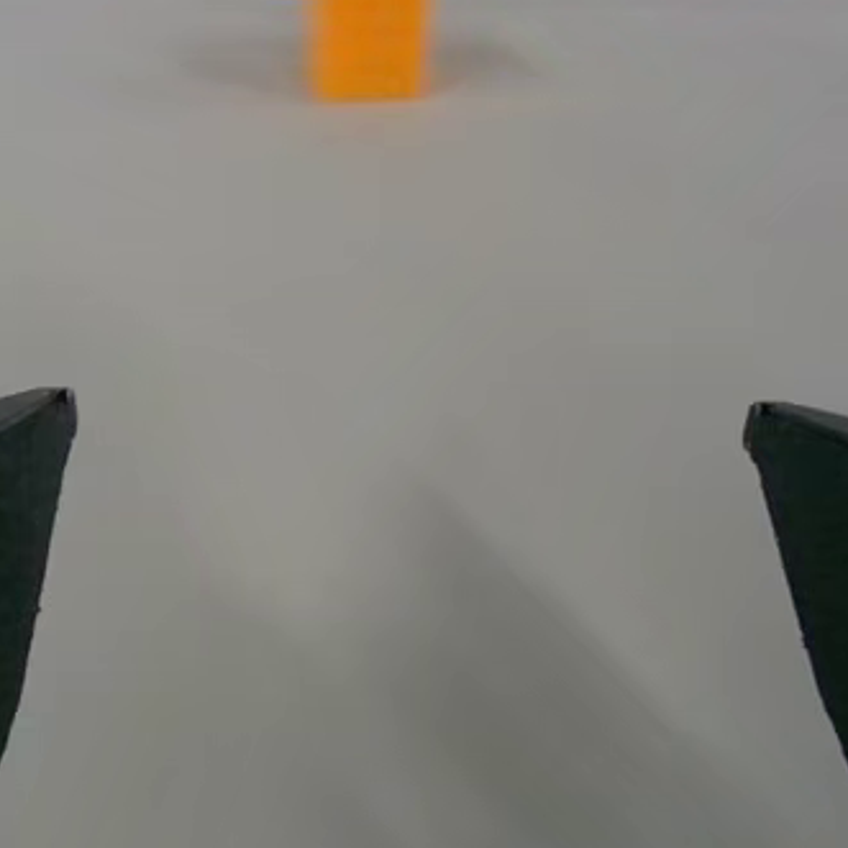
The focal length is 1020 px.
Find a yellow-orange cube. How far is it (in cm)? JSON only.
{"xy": [372, 6], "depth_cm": 28.4}
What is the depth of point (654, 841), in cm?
11.1
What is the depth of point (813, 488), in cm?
9.0
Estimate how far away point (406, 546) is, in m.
0.15
